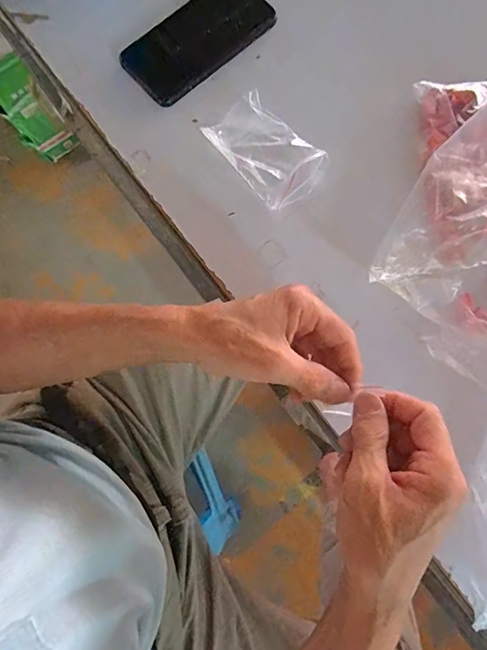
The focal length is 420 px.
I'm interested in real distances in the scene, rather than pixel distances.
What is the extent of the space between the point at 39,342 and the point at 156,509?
22.3cm

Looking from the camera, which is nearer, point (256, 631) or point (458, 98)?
point (458, 98)

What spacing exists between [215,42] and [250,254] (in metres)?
0.250

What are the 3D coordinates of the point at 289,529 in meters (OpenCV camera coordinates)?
(0.122, 0.536, 1.107)

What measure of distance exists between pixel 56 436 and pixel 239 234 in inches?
12.97

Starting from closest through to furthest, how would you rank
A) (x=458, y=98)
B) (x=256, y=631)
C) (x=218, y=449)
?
(x=458, y=98) < (x=256, y=631) < (x=218, y=449)

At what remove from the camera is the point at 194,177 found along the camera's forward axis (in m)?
0.494

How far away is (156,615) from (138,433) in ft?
0.578

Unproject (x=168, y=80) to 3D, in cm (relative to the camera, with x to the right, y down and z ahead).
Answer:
(-8.0, -26.2, 44.9)

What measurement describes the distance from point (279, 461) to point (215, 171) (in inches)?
32.01

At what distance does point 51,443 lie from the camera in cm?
39.0

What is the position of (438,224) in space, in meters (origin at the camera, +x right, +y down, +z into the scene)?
(0.181, -0.093, 0.384)

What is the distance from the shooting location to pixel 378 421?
0.909ft

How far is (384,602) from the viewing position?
24.3 cm

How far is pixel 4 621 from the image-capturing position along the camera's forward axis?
0.221 m

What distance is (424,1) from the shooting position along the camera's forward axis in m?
0.656

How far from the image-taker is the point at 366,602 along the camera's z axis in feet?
0.809

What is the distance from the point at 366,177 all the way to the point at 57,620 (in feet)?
1.494

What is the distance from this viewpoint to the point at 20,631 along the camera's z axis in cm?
22.6

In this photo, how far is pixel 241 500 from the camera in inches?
43.01

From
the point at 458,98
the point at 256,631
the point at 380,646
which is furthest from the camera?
the point at 256,631

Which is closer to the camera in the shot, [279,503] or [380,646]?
[380,646]

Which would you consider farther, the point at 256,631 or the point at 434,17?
the point at 434,17
